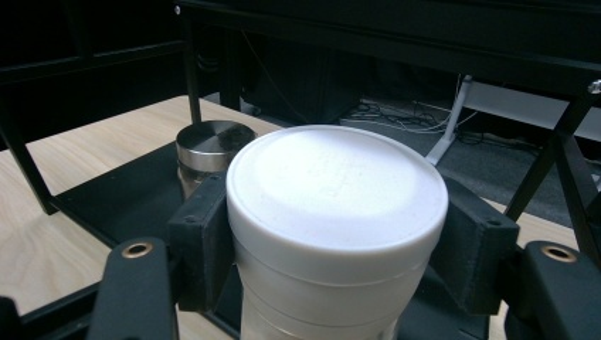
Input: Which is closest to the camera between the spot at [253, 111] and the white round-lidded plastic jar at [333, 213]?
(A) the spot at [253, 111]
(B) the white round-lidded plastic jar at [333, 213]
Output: (B)
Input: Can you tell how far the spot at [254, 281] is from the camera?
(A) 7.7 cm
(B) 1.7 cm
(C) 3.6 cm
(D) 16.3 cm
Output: (A)
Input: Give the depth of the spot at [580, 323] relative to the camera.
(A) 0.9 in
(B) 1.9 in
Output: (B)
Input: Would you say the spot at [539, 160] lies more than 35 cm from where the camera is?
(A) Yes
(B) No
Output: (B)
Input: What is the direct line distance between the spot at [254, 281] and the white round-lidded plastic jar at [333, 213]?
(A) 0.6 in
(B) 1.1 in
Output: (B)
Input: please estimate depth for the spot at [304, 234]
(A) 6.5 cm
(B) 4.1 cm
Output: (A)
